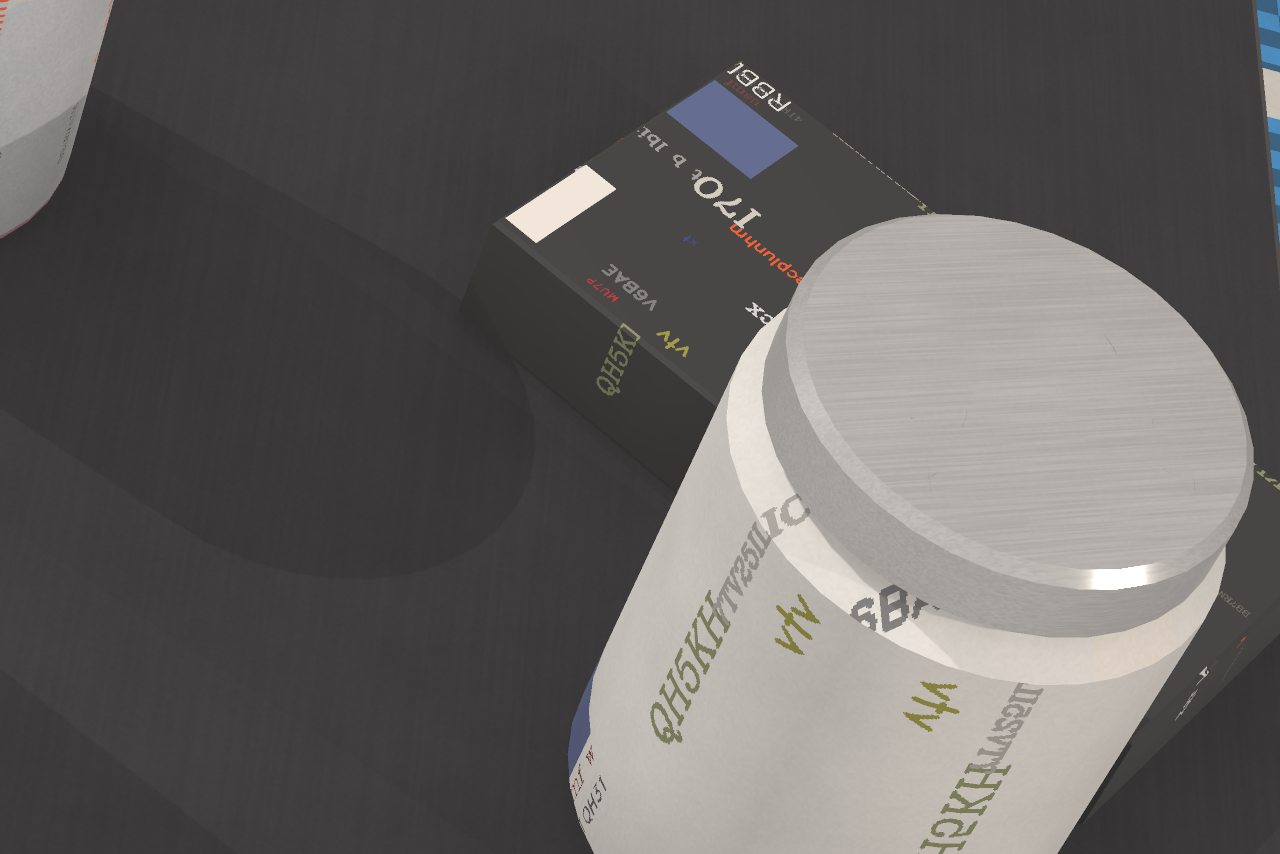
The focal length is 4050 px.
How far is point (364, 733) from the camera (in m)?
0.66
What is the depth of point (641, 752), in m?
0.63
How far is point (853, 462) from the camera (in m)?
0.57
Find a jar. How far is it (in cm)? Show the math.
Pixel: (919, 559)
Endpoints: (684, 477), (1155, 697)
Apparent size = sqrt((1155 - 684)^2 + (697 - 477)^2) = 520 px
Actual size: about 7.8 cm
Distance = focal length * actual size / apparent size = 4050 * 7.8 / 520 = 60.8 cm
